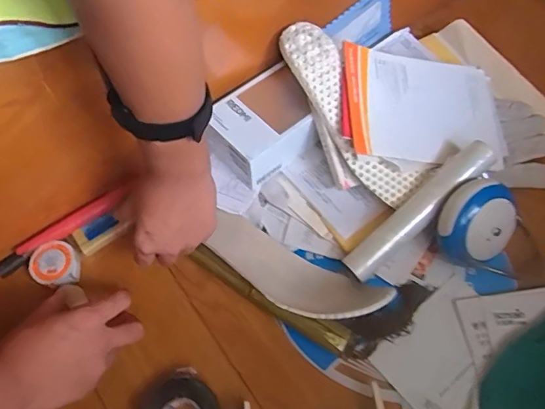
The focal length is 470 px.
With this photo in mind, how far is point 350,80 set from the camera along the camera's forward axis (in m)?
0.544

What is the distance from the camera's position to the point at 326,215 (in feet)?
1.839

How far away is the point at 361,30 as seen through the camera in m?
0.697

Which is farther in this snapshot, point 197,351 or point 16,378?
point 197,351

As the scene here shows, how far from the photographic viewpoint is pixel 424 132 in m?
0.561

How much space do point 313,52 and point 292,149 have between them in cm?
11.6

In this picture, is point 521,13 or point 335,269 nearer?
point 335,269

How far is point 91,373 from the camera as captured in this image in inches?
17.15

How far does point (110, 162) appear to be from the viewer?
1.834 feet

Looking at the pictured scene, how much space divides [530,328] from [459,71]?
0.325m

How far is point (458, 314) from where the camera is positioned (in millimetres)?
506

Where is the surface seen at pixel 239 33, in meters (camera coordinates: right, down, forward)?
(-0.041, -0.212, 0.588)

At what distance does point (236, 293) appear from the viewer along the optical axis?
54.3cm

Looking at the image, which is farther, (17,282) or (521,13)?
(521,13)

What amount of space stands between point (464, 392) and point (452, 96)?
346 millimetres

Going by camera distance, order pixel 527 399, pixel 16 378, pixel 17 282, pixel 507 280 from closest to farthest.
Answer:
pixel 16 378, pixel 527 399, pixel 507 280, pixel 17 282

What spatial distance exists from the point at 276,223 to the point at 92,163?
225 mm

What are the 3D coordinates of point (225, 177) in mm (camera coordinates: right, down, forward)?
(-57, -33, 579)

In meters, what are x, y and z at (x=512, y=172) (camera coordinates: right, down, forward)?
(0.297, -0.040, 0.587)

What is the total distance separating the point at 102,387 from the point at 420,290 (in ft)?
1.164

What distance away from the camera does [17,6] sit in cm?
32.1

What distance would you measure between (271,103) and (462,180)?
246 mm

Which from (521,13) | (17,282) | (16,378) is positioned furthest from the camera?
(521,13)
